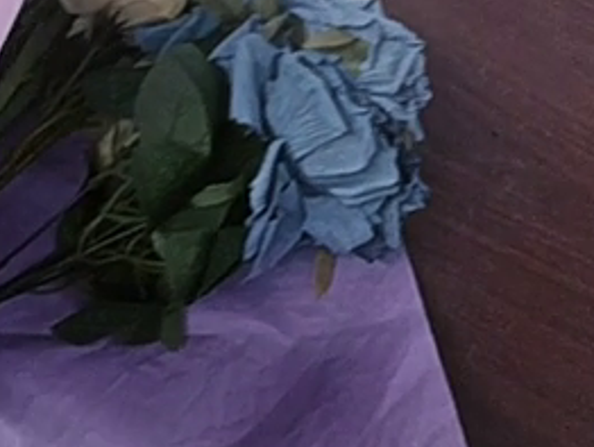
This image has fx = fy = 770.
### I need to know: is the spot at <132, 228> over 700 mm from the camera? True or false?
false

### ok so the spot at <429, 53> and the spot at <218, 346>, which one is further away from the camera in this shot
the spot at <429, 53>

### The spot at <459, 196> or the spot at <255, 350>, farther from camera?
the spot at <459, 196>

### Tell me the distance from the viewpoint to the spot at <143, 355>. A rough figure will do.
343 mm

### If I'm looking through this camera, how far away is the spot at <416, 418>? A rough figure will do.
320 mm

